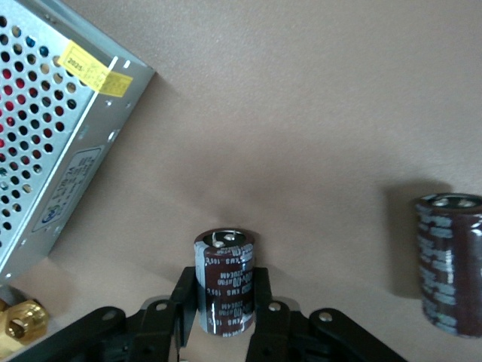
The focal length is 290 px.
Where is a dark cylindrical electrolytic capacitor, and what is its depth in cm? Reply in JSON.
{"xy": [449, 216], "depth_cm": 12.7}
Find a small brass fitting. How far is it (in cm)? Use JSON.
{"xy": [24, 320], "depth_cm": 17.1}
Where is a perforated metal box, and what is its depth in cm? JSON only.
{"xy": [61, 126], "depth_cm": 12.1}
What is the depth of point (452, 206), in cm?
13.3
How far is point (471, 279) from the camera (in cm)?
13.1
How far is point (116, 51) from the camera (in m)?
0.130
